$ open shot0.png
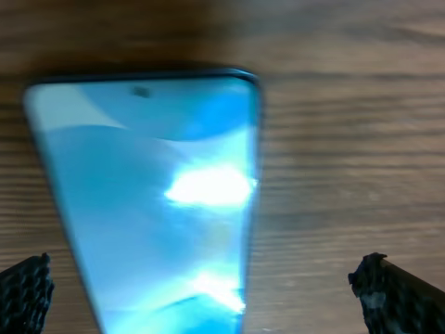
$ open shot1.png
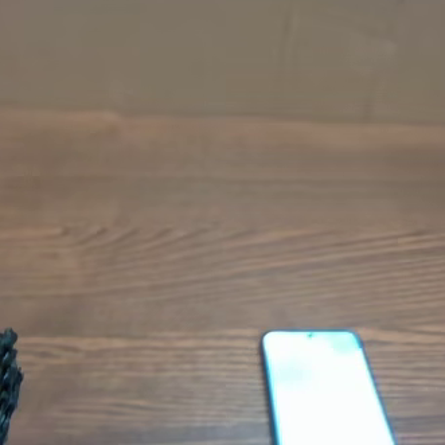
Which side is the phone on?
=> Right
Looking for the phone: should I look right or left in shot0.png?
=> Left
